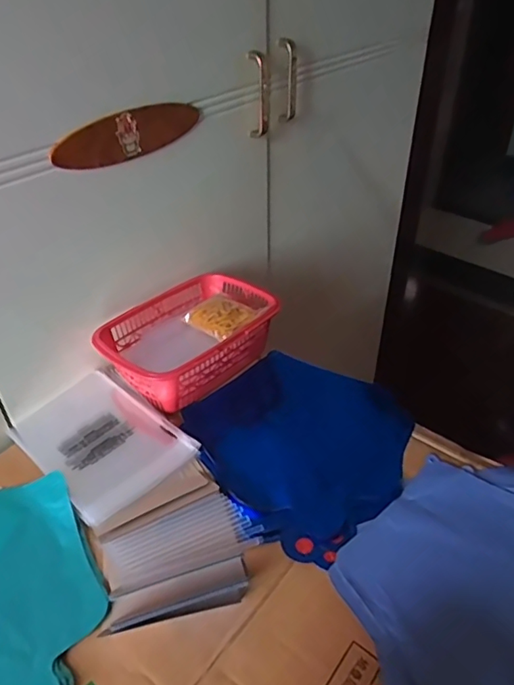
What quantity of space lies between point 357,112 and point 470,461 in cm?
98.5

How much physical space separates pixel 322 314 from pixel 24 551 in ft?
3.777

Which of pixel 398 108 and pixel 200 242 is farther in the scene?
pixel 398 108

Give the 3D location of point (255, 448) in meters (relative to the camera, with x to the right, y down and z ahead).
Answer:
(-0.002, 0.117, 0.590)

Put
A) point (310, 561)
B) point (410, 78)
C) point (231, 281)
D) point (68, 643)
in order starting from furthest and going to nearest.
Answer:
point (410, 78) → point (231, 281) → point (310, 561) → point (68, 643)

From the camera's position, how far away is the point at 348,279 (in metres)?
1.477

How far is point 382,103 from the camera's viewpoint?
1.224 meters

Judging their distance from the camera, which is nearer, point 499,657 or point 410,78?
point 499,657

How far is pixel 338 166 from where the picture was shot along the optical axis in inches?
53.59

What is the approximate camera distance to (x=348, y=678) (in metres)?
0.405

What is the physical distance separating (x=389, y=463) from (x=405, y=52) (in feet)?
3.023

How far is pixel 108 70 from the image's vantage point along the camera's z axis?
641mm

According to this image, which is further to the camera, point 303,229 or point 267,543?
point 303,229

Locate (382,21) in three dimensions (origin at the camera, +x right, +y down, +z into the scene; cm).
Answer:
(26.7, -68.0, 112.2)

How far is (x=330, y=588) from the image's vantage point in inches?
17.94

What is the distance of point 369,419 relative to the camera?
2.027 feet

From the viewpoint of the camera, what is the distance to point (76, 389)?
659 mm

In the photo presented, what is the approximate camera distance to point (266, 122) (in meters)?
0.735

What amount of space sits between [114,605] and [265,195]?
598mm

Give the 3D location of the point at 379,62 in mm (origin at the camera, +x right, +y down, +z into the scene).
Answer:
(270, -615, 1165)

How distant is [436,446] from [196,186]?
18.91 inches

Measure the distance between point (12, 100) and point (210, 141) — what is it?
24.9 centimetres

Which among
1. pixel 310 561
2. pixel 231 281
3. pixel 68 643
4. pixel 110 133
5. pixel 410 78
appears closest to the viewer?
pixel 68 643
